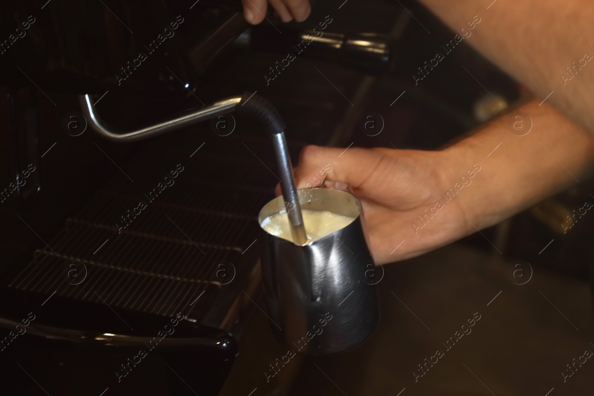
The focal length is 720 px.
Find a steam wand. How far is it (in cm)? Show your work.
Pixel: (213, 111)
Opposite edges: (81, 95), (291, 167)
Apparent span = sqrt((291 - 81)**2 + (167 - 95)**2) = 222 px
Real span ~ 14.9 cm
Depth = focal length * real span / apparent span = 720 * 14.9 / 222 = 48.3 cm
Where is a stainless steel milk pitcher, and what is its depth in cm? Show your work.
Pixel: (320, 281)
Opposite edges: (315, 188), (323, 353)
Apparent span = sqrt((323 - 315)**2 + (353 - 188)**2) = 165 px
Real span ~ 11.6 cm
Depth = focal length * real span / apparent span = 720 * 11.6 / 165 = 50.6 cm
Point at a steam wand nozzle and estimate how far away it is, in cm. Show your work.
Pixel: (281, 155)
Opposite edges: (254, 93), (306, 243)
Apparent span = sqrt((306 - 254)**2 + (243 - 93)**2) = 159 px
Real span ~ 10.4 cm
Depth = focal length * real span / apparent span = 720 * 10.4 / 159 = 47.1 cm
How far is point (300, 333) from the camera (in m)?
0.517
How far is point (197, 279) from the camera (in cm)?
61.0
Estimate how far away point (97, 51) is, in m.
0.474
